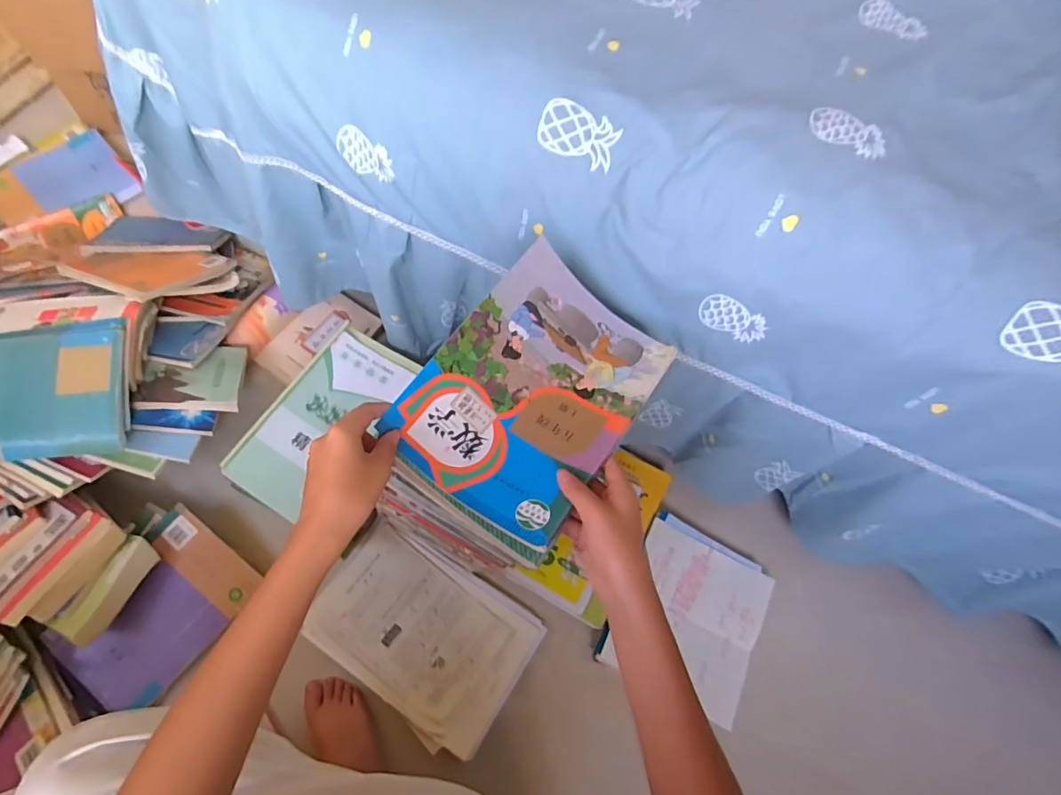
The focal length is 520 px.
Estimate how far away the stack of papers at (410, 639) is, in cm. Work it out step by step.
Edge pixels: (323, 586), (507, 698)
Real size ≈ 32.4 cm
Size in the image = √((507 − 323)² + (698 − 586)²) = 215 px
Depth = focal length × real size ÷ size in the image = 520 × 32.4 ÷ 215 = 78.4 cm
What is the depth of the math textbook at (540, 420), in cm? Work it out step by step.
Edge pixels: (654, 338), (470, 548)
Real size ≈ 26.2 cm
Size in the image = √((654 − 470)² + (548 − 338)²) = 279 px
Depth = focal length × real size ÷ size in the image = 520 × 26.2 ÷ 279 = 48.8 cm
